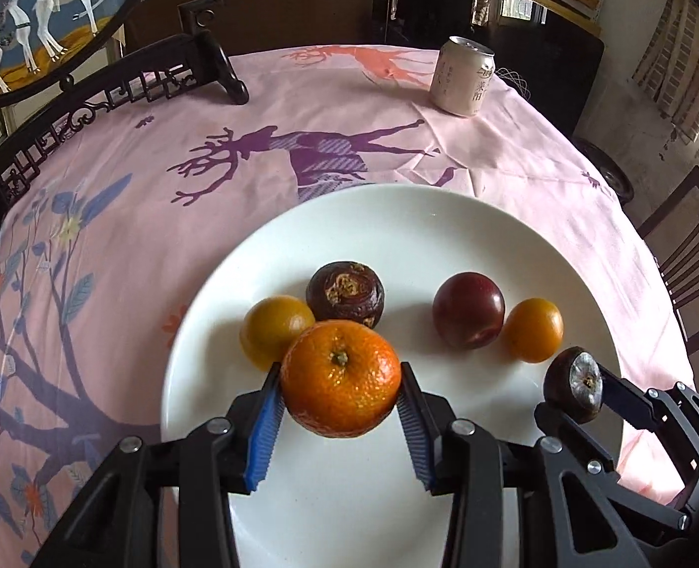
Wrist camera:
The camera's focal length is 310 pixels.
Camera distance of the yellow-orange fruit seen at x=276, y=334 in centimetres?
Around 12.4 cm.
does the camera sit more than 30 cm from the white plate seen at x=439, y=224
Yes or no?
no
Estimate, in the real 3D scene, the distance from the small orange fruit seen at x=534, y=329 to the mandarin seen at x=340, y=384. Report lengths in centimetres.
Best guess: 11.1 cm.
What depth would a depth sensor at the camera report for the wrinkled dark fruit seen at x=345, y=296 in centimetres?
Approximately 14.7 cm.
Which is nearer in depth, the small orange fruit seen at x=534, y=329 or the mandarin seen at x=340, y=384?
The mandarin is closer.
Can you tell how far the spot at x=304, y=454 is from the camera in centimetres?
Roughly 12.9 cm.
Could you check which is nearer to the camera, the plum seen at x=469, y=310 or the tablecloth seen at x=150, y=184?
It looks like the plum is nearer.
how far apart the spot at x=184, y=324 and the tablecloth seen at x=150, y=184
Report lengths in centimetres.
Looks like 16.0 cm.
